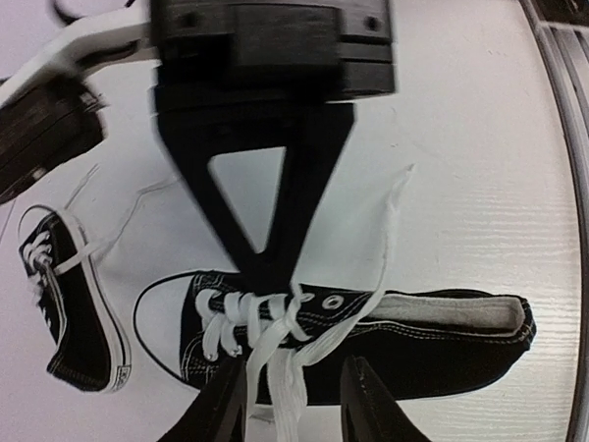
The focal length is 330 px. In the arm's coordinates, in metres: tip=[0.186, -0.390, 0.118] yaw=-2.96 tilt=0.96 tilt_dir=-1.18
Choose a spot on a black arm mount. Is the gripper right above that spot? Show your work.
Black arm mount: at (259, 46)
Spot straight below the gripper: (343, 365)
Error right in the picture ≈ 0.009 m (measured in the arm's xy plane; from this camera angle, the point appears left of the landing spot)
Error up in the picture ≈ 0.069 m
Picture right, in the arm's axes = (cos(yaw), sin(yaw)) = (cos(-2.96), sin(-2.96)) = (-0.984, -0.181)
Picture up, in the arm's axes = (-sin(yaw), cos(yaw)) = (0.181, -0.984)
Move = error right · picture right + error up · picture up = 0.009 · (-0.984, -0.181) + 0.069 · (0.181, -0.984) = (0.004, -0.070) m
Goal = tip + move = (0.186, -0.390) + (0.004, -0.070) = (0.190, -0.460) m
Length of the move = √(0.004² + (-0.070)²) = 0.070 m
Lined up (within 0.02 m)? 0.070 ≥ 0.02, so no
